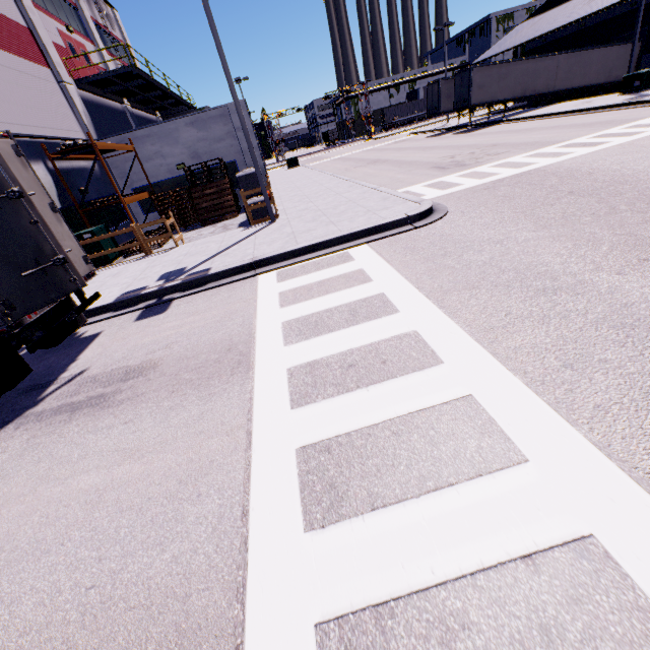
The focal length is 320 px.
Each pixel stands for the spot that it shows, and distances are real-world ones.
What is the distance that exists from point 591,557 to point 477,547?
0.65 meters

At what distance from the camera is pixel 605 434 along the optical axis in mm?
2643

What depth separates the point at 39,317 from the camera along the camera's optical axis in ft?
18.5

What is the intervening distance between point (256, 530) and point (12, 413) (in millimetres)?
5159

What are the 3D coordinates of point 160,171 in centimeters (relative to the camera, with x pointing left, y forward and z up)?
(908, 1800, 852)

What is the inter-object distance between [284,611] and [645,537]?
2.33 meters

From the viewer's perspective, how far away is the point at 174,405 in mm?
4375

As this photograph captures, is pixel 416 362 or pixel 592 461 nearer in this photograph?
pixel 592 461

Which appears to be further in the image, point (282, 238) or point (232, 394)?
point (282, 238)

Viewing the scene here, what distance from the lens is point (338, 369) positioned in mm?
4199

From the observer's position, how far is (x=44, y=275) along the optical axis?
538 cm

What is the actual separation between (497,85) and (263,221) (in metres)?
27.3

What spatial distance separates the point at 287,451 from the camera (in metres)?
3.26

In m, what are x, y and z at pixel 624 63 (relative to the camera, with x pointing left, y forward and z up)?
(-25.83, 28.06, 22.58)

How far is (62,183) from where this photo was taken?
13.5m

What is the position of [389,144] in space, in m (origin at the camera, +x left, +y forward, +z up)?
(-7.42, 37.41, 20.75)

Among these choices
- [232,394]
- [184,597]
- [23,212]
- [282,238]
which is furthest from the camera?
[282,238]

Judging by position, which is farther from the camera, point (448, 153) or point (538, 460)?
point (448, 153)

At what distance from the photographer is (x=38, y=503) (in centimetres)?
347

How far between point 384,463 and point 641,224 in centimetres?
637

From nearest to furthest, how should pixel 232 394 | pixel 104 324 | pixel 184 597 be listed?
pixel 184 597
pixel 232 394
pixel 104 324

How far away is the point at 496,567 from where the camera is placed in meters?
2.08

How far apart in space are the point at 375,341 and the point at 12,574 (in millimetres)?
4286
